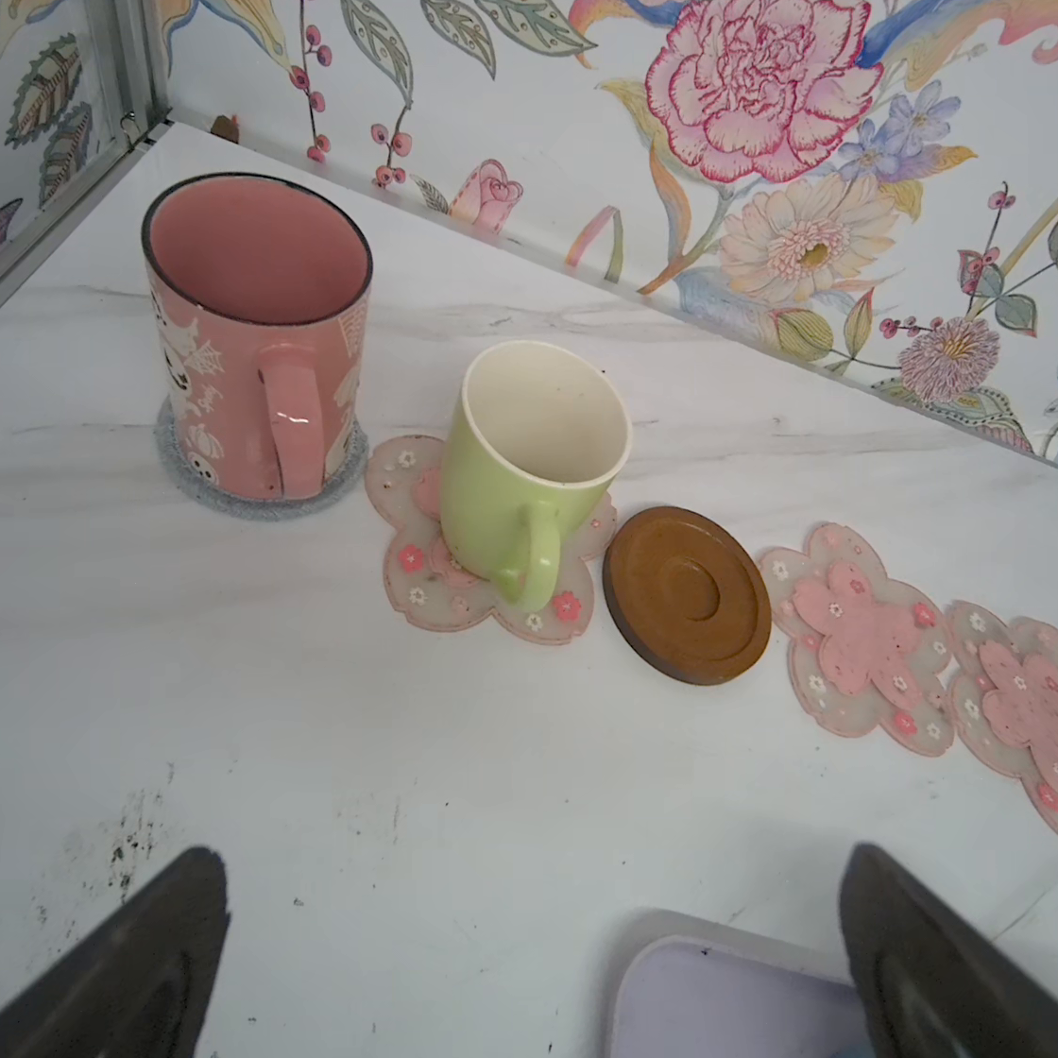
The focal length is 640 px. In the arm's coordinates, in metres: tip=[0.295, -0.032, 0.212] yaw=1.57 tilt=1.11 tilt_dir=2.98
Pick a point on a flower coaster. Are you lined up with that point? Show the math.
Flower coaster: at (867, 639)
Where the gripper would land, going straight down: (375, 966)
Gap right in the picture ≈ 0.300 m
Gap up in the picture ≈ 0.171 m
Picture right, in the arm's axes = (cos(yaw), sin(yaw)) = (cos(1.57), sin(1.57)) = (0.001, 1.000)
Picture up, in the arm's axes = (-sin(yaw), cos(yaw)) = (-1.000, 0.001)
Move = gap right * picture right + gap up * picture up = 0.300 * (0.001, 1.000) + 0.171 * (-1.000, 0.001) = (-0.171, 0.300) m
Target = tip + move = (0.295, -0.032) + (-0.171, 0.300) = (0.124, 0.268) m
Distance to move = sqrt((-0.171)^2 + 0.300^2) = 0.345 m
Lined up (within 0.02 m)? 0.345 >= 0.02, so no
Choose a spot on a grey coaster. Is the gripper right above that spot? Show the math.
Grey coaster: at (256, 509)
Where the gripper would land, going straight down: (375, 966)
Gap right in the picture ≈ -0.087 m
Gap up in the picture ≈ 0.187 m
Picture right, in the arm's axes = (cos(yaw), sin(yaw)) = (cos(1.57), sin(1.57)) = (0.001, 1.000)
Picture up, in the arm's axes = (-sin(yaw), cos(yaw)) = (-1.000, 0.001)
Move = gap right * picture right + gap up * picture up = -0.087 * (0.001, 1.000) + 0.187 * (-1.000, 0.001) = (-0.187, -0.087) m
Target = tip + move = (0.295, -0.032) + (-0.187, -0.087) = (0.108, -0.119) m
Distance to move = sqrt((-0.187)^2 + (-0.087)^2) = 0.206 m
Lined up (within 0.02 m)? 0.206 >= 0.02, so no
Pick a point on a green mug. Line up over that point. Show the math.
Green mug: at (539, 435)
Where the gripper would land, going straight down: (375, 966)
Gap right in the picture ≈ 0.049 m
Gap up in the picture ≈ 0.217 m
Picture right, in the arm's axes = (cos(yaw), sin(yaw)) = (cos(1.57), sin(1.57)) = (0.001, 1.000)
Picture up, in the arm's axes = (-sin(yaw), cos(yaw)) = (-1.000, 0.001)
Move = gap right * picture right + gap up * picture up = 0.049 * (0.001, 1.000) + 0.217 * (-1.000, 0.001) = (-0.217, 0.049) m
Target = tip + move = (0.295, -0.032) + (-0.217, 0.049) = (0.078, 0.017) m
Distance to move = sqrt((-0.217)^2 + 0.049^2) = 0.222 m
Lined up before moving (within 0.02 m)? 0.222 >= 0.02, so no
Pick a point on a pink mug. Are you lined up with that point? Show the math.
Pink mug: at (256, 253)
Where the gripper would land, going straight down: (375, 966)
Gap right in the picture ≈ -0.099 m
Gap up in the picture ≈ 0.255 m
Picture right, in the arm's axes = (cos(yaw), sin(yaw)) = (cos(1.57), sin(1.57)) = (0.001, 1.000)
Picture up, in the arm's axes = (-sin(yaw), cos(yaw)) = (-1.000, 0.001)
Move = gap right * picture right + gap up * picture up = -0.099 * (0.001, 1.000) + 0.255 * (-1.000, 0.001) = (-0.255, -0.099) m
Target = tip + move = (0.295, -0.032) + (-0.255, -0.099) = (0.040, -0.131) m
Distance to move = sqrt((-0.255)^2 + (-0.099)^2) = 0.274 m
Lined up (within 0.02 m)? 0.274 >= 0.02, so no
